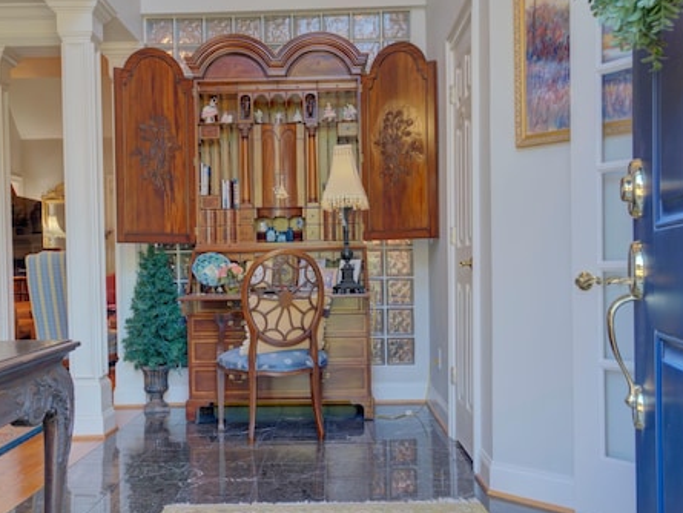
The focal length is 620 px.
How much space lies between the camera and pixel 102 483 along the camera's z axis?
2.80 m

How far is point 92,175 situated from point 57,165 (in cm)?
605

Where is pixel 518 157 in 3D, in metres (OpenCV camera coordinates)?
(0.74, -0.41, 2.65)

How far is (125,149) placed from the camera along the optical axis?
4.08m

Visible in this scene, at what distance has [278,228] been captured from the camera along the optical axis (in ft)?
15.2

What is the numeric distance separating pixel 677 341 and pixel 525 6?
6.92ft

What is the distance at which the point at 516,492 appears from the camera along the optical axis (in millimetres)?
2597

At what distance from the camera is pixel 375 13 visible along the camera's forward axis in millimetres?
4613

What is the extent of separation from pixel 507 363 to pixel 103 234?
2.58 metres

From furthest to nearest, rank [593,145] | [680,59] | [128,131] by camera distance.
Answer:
[128,131] > [593,145] > [680,59]

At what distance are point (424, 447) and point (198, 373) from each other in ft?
5.18

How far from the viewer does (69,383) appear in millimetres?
1599

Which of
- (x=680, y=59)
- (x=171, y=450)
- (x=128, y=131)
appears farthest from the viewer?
(x=128, y=131)

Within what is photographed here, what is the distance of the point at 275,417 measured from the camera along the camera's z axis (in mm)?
4128

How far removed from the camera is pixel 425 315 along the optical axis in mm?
4587

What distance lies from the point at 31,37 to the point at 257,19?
5.21 ft

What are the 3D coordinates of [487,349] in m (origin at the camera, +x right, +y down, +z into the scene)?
(0.66, 0.43, 2.83)

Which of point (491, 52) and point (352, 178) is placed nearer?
point (491, 52)

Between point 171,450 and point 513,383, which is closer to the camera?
point 513,383

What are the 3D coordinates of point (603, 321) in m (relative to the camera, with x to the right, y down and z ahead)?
(0.97, 0.24, 2.32)

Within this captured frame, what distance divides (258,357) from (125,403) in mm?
1413

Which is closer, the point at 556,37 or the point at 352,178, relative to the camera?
the point at 556,37

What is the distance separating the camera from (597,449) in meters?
2.33
